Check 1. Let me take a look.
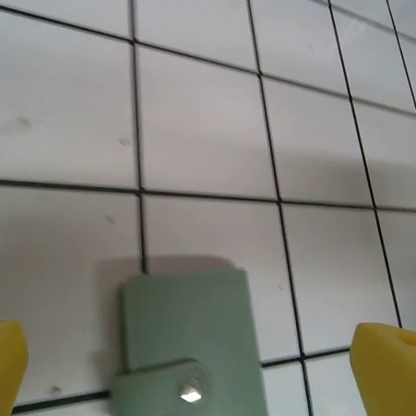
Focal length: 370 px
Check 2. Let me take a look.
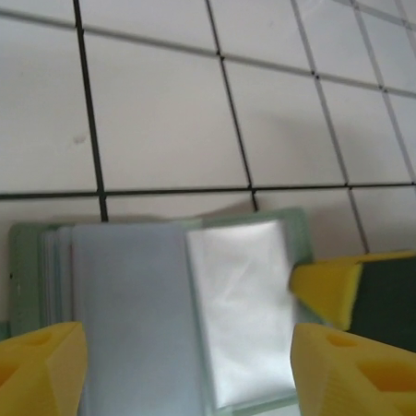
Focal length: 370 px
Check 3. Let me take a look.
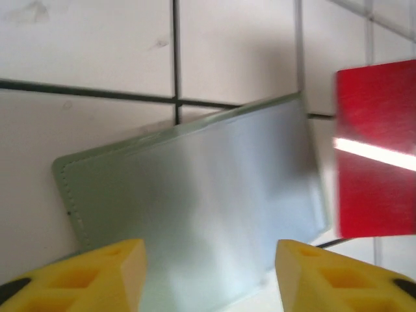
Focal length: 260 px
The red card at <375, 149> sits 9.0 cm from the gripper's fingertips.
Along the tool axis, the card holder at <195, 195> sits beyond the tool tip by 4.0 cm.
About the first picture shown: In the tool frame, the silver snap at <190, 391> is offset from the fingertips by 0.1 cm right, 7.5 cm down and 4.1 cm forward.
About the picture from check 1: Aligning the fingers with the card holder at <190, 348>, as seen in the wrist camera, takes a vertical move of 6.3 cm down.
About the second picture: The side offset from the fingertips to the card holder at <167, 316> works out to 1.0 cm left.
